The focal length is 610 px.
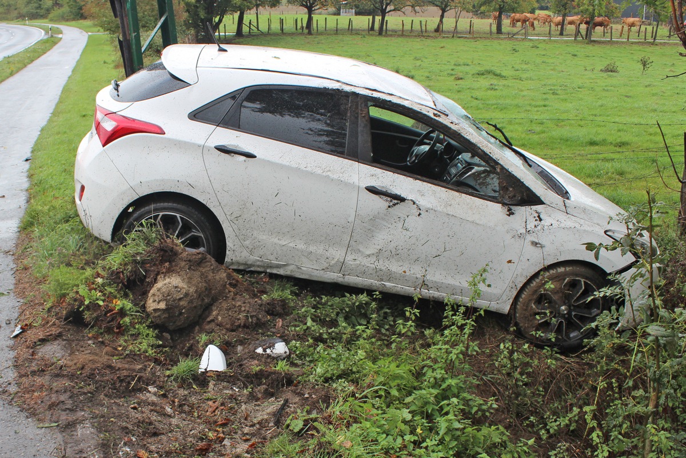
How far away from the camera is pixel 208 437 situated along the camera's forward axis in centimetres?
340

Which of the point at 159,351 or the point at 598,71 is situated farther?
the point at 598,71

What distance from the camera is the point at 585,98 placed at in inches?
774

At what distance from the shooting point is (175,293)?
4.39m

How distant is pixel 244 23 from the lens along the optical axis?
55000 millimetres

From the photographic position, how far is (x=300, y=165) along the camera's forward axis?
4816 millimetres

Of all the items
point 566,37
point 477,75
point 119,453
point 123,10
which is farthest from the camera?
point 566,37

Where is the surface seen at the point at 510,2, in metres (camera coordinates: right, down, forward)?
(15.56, -20.97, 56.97)

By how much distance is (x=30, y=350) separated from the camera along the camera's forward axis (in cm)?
406

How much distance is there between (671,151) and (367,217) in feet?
30.2

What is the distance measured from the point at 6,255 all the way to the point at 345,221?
3.33 meters

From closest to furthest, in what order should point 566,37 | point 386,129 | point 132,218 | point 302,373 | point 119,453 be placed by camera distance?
point 119,453, point 302,373, point 132,218, point 386,129, point 566,37

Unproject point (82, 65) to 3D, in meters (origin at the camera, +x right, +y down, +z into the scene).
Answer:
(-11.43, -7.15, 26.91)

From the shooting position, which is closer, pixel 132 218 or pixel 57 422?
pixel 57 422

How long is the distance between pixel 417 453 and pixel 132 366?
1.90 meters

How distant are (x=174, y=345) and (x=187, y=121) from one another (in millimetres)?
1785

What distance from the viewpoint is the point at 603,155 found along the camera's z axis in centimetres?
1137

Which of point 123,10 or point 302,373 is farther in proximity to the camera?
point 123,10

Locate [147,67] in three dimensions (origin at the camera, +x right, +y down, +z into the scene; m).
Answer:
(-1.77, -1.46, 5.56)

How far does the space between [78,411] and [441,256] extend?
9.26ft

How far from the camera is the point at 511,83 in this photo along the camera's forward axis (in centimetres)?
2316

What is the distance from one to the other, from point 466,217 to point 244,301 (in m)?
1.85

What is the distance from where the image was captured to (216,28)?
125 feet
